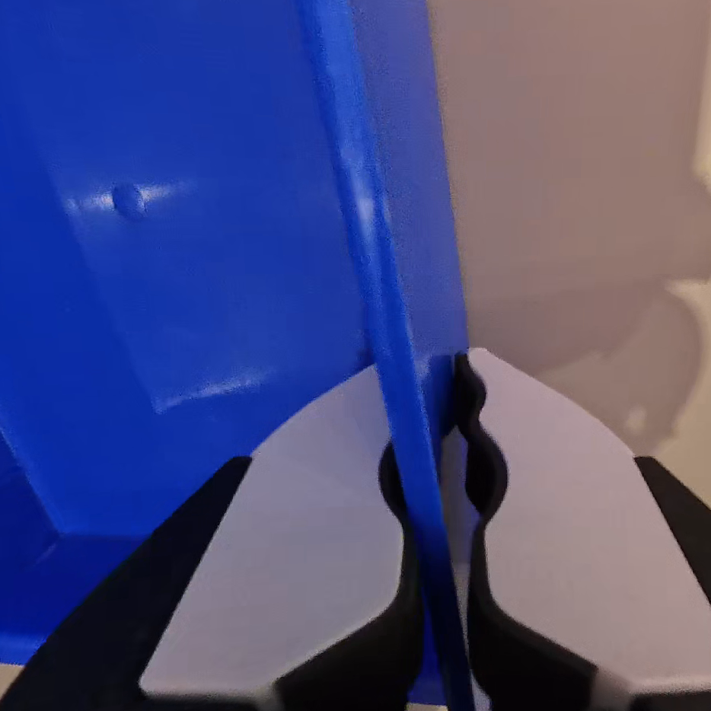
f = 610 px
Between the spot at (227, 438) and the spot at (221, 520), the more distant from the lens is the spot at (227, 438).
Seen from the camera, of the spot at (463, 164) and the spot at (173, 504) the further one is the spot at (173, 504).
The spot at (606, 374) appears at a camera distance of 16.9 centimetres.
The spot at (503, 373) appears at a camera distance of 11.4 centimetres.
